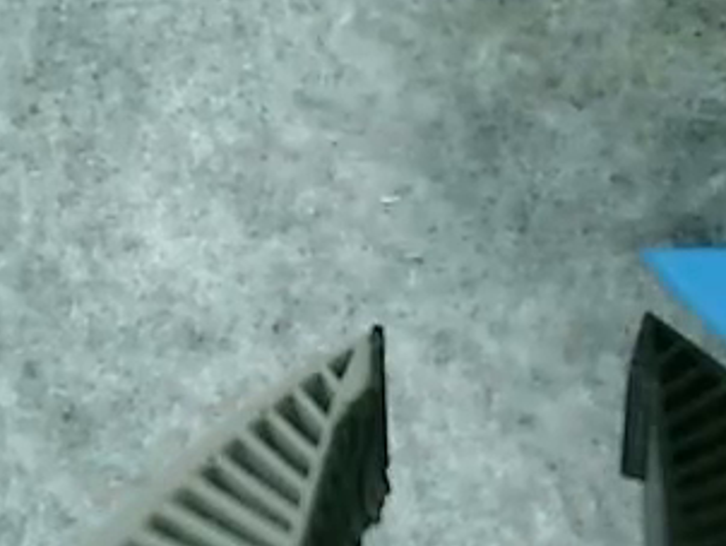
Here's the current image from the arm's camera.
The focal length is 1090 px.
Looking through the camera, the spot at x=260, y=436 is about 109mm away.
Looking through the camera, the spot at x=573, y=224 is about 144mm away.
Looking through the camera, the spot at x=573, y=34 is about 139mm away.
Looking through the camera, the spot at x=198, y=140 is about 146mm away.
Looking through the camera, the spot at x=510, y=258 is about 146mm away.
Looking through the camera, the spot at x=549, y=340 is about 148mm away.
